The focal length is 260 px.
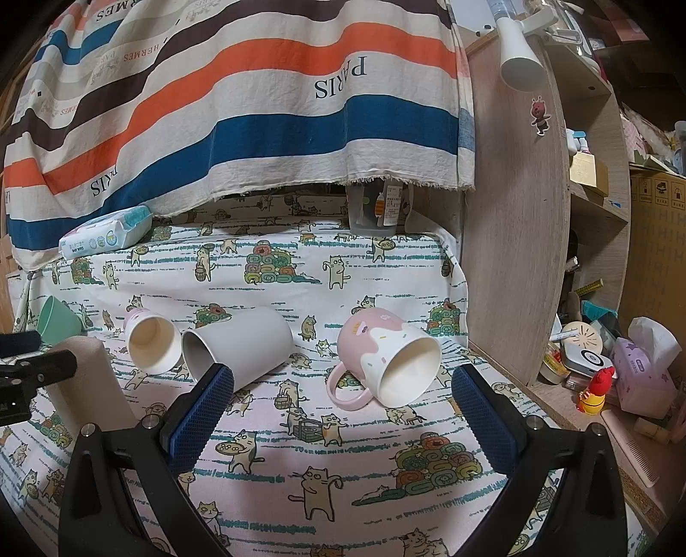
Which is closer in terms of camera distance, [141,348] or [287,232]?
[141,348]

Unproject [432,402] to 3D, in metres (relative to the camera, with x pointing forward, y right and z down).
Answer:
(0.253, 0.096, 0.122)

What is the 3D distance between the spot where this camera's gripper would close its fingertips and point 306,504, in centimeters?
11.8

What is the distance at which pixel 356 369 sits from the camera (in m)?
0.257

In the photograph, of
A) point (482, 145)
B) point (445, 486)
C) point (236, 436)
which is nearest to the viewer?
point (445, 486)

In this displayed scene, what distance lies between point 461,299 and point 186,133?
0.532 metres

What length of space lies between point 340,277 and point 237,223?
23.1cm

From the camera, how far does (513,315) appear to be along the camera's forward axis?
0.958 feet

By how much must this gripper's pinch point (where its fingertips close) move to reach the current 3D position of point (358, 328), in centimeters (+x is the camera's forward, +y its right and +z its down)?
(14.1, 1.5, 0.4)

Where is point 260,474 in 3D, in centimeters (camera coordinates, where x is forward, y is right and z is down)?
(16.1, -6.5, 14.4)

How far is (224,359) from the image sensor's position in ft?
0.718

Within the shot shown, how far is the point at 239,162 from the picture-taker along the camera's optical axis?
301 millimetres

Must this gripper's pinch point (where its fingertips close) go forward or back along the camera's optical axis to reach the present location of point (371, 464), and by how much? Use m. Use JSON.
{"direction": "forward", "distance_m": 0.051}

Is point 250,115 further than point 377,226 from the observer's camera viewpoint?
No

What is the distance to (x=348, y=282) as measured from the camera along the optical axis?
1.308 feet

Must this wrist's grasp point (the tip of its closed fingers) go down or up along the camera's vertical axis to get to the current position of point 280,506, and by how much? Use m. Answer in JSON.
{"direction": "down", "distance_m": 0.115}

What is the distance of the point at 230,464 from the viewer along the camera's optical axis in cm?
16.5

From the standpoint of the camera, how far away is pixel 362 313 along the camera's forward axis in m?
0.288

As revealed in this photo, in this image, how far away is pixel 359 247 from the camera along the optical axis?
386 millimetres

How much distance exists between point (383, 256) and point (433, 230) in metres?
0.106

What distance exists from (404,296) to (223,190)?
315 mm

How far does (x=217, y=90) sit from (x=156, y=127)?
146mm

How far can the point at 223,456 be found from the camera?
0.172 metres

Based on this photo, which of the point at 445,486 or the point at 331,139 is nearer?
the point at 445,486

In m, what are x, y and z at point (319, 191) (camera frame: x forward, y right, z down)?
(0.510, -0.049, -0.200)

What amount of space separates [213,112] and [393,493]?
0.489m

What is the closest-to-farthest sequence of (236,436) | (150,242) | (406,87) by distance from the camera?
(236,436) < (406,87) < (150,242)
